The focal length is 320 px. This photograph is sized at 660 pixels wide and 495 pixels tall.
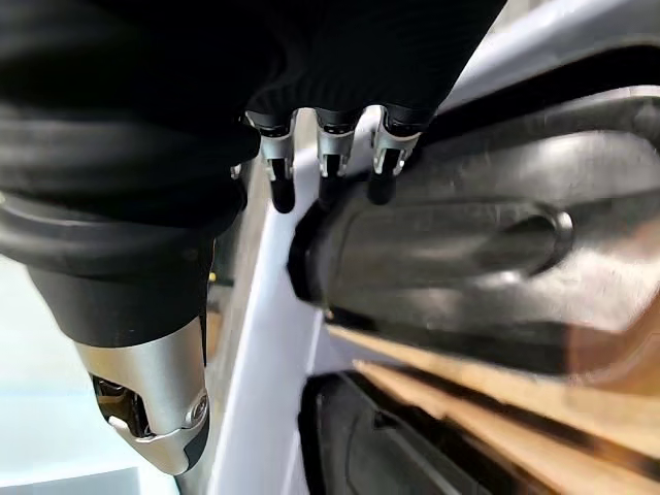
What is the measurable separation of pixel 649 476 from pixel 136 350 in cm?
17.3

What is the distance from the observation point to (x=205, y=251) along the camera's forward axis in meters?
0.07

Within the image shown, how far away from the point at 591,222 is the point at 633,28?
0.08 m

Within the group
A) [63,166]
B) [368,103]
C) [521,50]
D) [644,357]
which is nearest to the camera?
[63,166]

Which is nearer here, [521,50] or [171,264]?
[171,264]

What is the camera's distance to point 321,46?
67 millimetres

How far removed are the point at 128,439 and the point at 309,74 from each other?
0.10 metres

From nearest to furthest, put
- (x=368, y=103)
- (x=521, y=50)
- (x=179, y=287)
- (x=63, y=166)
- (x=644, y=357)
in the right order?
(x=63, y=166), (x=179, y=287), (x=368, y=103), (x=644, y=357), (x=521, y=50)

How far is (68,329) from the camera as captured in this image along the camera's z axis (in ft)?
0.22

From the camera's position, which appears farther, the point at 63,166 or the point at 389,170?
the point at 389,170

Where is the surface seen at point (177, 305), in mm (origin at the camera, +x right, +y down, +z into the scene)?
(-30, 9, 71)

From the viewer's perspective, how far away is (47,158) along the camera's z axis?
46 mm

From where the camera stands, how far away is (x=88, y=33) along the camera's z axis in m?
0.04

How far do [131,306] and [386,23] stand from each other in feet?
0.24

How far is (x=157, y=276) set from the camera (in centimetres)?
6.4

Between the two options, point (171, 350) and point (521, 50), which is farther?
point (521, 50)

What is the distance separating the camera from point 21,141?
45mm

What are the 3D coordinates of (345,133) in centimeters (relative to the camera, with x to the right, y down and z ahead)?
(1.4, -5.6, 14.2)

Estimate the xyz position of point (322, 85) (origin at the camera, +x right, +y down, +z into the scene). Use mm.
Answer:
(2, -44, 80)

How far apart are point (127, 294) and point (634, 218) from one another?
19.0 centimetres

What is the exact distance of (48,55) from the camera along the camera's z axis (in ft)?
0.13

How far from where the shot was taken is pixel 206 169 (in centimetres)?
5.8
